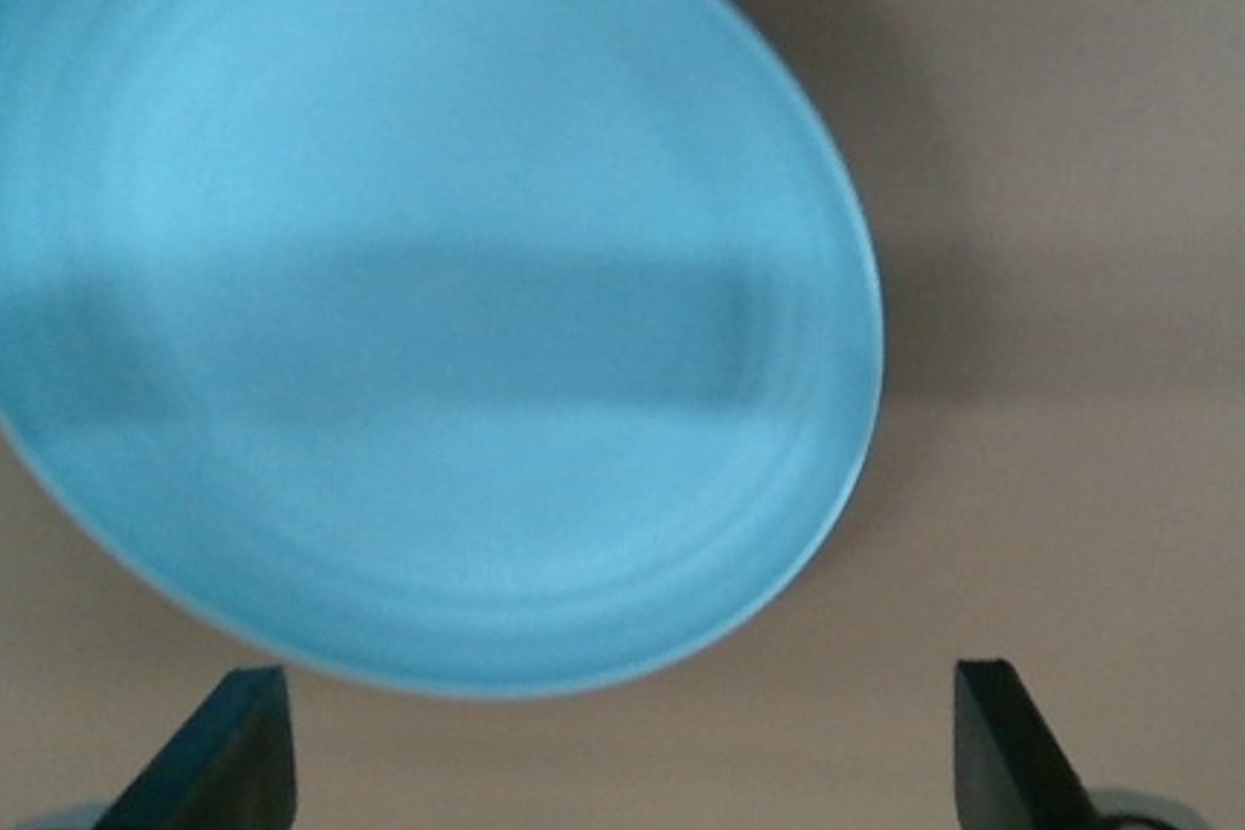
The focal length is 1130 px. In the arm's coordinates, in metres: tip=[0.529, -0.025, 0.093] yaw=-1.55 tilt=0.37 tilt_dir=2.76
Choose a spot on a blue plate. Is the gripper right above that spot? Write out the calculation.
Blue plate: pixel (407, 262)
Where the gripper would land: (710, 355)
Gap right in the picture: about -0.067 m
Gap up in the picture: about 0.018 m
Picture right, in the arm's axes = (cos(yaw), sin(yaw)) = (cos(-1.55), sin(-1.55)) = (0.021, -1.000)
Picture up, in the arm's axes = (-sin(yaw), cos(yaw)) = (1.000, 0.021)
Move = gap right * picture right + gap up * picture up = -0.067 * (0.021, -1.000) + 0.018 * (1.000, 0.021) = (0.017, 0.067) m
Goal = tip + move = (0.529, -0.025) + (0.017, 0.067) = (0.546, 0.042) m
Distance to move = sqrt(0.017^2 + 0.067^2) = 0.069 m
Lined up (within 0.02 m)? 0.069 >= 0.02, so no
